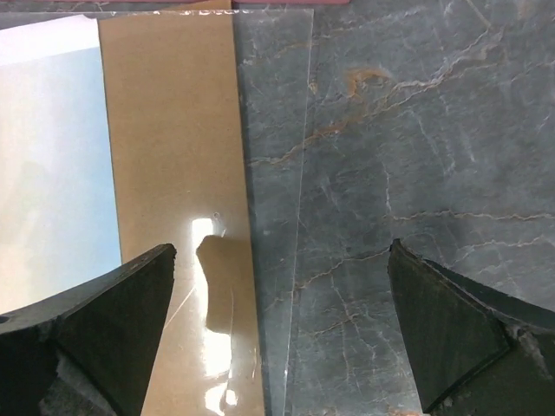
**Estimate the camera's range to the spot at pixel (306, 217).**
Approximately 16.6 centimeters.

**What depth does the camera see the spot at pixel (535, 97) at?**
About 15.0 centimeters.

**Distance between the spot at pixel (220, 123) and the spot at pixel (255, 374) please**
I get 11.4 centimeters.

